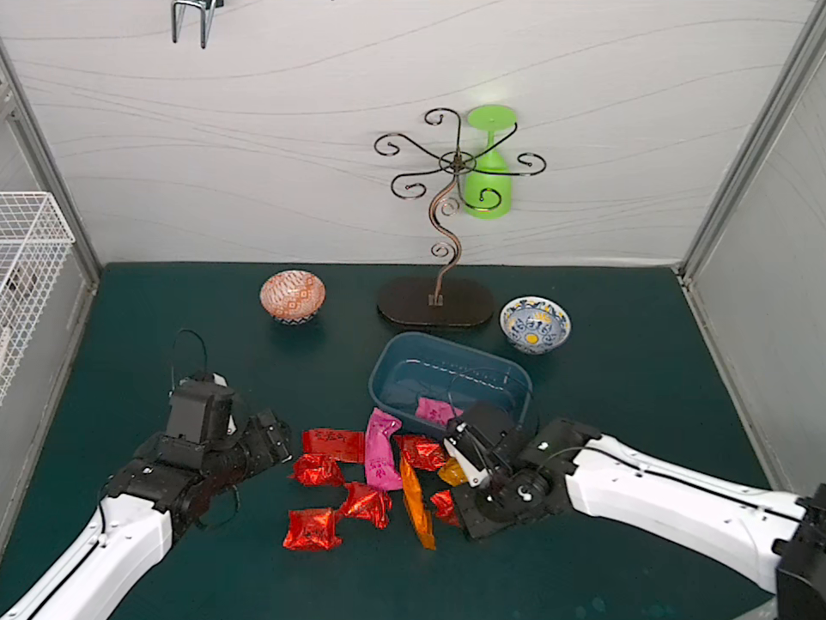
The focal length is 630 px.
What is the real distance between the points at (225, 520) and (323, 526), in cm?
22.0
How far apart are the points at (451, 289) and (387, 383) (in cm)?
22.4
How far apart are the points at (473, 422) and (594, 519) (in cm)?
15.2
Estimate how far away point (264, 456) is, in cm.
75.6
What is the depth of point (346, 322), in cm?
116.3
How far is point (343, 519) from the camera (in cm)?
89.1
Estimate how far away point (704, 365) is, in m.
1.12
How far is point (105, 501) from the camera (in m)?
0.57
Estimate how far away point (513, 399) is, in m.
1.04
